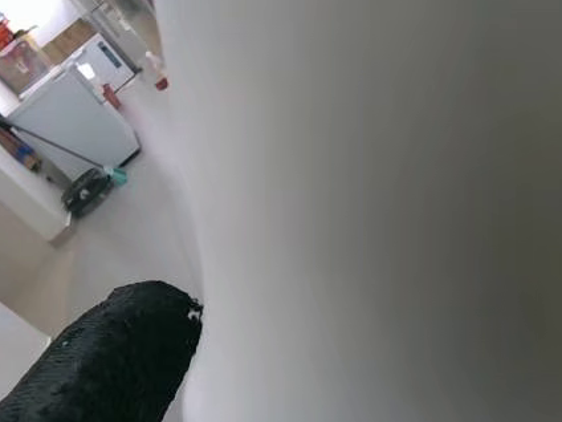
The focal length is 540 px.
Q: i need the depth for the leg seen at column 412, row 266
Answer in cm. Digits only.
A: 5.4
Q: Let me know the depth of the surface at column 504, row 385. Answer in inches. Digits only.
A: 2.3
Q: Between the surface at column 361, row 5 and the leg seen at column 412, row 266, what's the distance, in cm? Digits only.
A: 4.1
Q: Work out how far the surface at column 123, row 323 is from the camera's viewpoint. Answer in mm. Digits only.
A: 81
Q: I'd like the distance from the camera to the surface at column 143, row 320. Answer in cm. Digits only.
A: 8.4
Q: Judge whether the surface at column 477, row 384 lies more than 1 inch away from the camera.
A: yes
